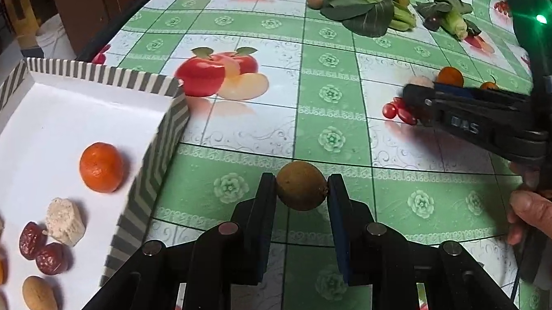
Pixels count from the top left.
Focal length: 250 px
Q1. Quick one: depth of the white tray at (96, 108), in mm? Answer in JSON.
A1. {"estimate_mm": 166}

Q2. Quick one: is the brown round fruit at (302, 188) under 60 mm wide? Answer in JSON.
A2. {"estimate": true}

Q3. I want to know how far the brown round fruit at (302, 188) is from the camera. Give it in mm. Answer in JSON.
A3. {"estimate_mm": 110}

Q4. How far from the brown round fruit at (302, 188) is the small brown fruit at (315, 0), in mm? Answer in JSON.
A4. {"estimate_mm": 277}

